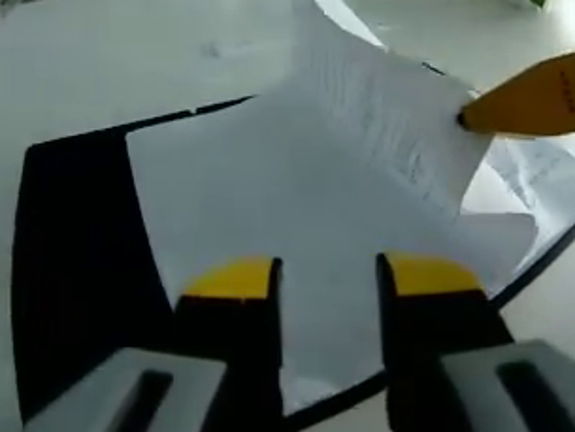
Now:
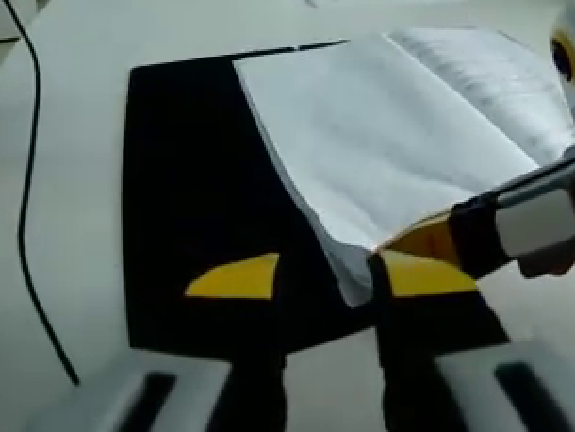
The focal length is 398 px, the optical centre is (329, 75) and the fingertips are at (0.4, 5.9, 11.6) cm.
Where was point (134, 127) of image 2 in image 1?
[26, 214]
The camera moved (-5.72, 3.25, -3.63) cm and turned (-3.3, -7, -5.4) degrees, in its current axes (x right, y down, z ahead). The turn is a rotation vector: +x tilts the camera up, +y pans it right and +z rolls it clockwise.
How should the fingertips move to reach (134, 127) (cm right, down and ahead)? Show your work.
Same point in image 1: (26, 214)
Lens distortion: too large to triangulate
Depth by eye ≈ 30.6 cm
Right of the camera ≈ -16.5 cm
Down from the camera ≈ 4.4 cm
From the fingertips = (right, down, depth) − fingertips = (-16.5, 4.4, 30.6) − (0.4, 5.9, 11.6) = (-16.9, -1.5, 19.0) cm
If I closed now, would that point be between the fingertips? no
